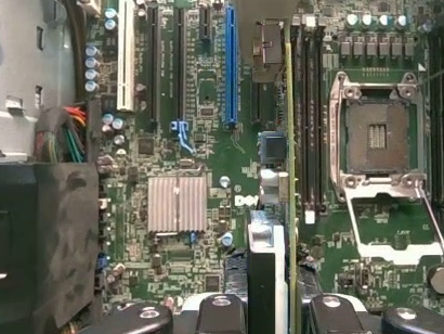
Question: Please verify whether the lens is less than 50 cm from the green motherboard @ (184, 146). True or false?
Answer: true

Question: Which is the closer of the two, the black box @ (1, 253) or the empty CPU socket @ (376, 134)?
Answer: Looks like the black box.

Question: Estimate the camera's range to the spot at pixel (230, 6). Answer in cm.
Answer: It's about 32.6 cm away.

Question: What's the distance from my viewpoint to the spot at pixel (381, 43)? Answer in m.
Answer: Estimated at 0.327 m.

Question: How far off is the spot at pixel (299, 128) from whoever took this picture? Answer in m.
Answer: 0.331 m, roughly.

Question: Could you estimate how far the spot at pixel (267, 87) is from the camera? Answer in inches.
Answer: It's 13.1 in away.

